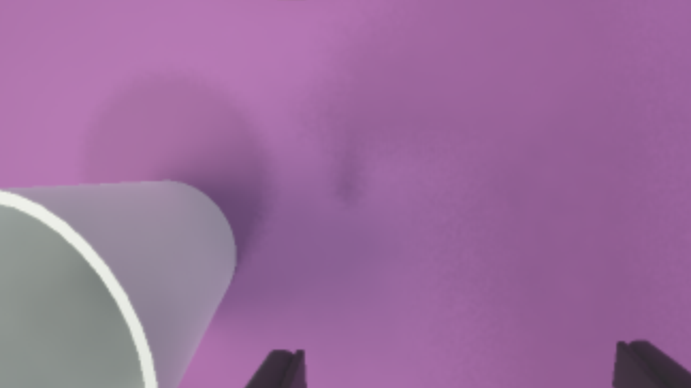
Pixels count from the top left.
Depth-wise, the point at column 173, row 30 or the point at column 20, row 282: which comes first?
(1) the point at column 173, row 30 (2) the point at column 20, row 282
2
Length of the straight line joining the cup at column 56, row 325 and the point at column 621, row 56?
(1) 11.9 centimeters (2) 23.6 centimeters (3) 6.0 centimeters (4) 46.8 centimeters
2
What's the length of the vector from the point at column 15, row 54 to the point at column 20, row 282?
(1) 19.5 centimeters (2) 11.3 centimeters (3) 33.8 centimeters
2
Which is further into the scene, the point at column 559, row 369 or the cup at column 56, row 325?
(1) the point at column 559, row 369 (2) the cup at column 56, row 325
1
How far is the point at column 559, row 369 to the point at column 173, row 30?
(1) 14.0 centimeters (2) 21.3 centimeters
2
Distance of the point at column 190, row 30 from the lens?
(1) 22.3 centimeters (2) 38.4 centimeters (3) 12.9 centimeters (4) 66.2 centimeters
1
